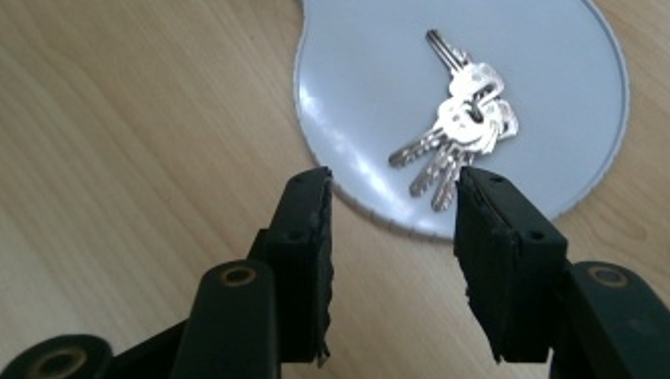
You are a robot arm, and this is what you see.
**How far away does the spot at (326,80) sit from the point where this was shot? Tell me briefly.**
Roughly 22.6 cm.

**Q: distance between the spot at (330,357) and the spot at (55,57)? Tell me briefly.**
About 22.7 cm apart.

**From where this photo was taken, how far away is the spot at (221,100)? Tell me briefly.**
24.1 cm.

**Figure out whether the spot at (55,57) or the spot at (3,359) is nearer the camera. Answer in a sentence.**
The spot at (3,359) is the nearer one.

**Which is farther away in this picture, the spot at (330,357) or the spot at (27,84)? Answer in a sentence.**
It's the spot at (27,84).

